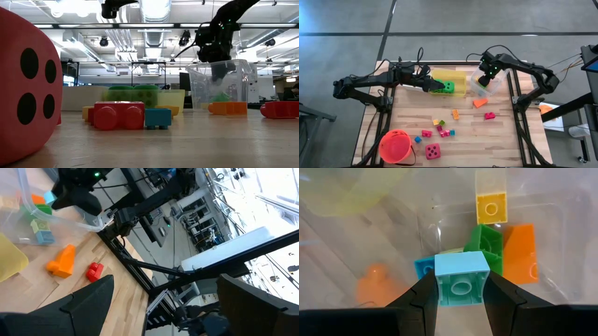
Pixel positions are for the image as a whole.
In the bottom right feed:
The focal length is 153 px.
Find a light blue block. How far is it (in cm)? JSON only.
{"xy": [461, 279], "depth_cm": 9.1}
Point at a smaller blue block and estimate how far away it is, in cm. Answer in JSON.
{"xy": [423, 267], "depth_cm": 19.2}
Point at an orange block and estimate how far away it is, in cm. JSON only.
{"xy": [519, 254], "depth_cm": 15.9}
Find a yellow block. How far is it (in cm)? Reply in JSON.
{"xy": [491, 209], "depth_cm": 16.3}
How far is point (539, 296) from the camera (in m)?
0.20
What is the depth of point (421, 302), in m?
0.06
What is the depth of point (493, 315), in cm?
8.2
